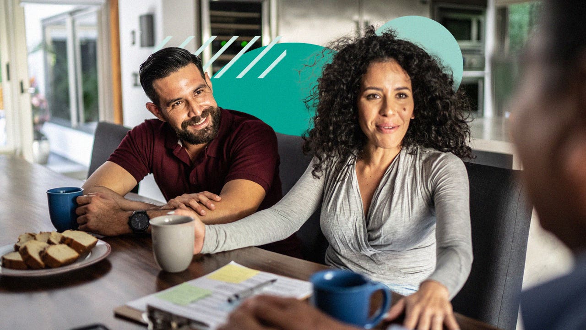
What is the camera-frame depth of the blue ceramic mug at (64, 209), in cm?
138.4
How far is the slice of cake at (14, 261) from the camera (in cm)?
110.3
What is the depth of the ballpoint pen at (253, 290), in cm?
91.5
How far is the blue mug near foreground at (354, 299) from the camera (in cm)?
72.5
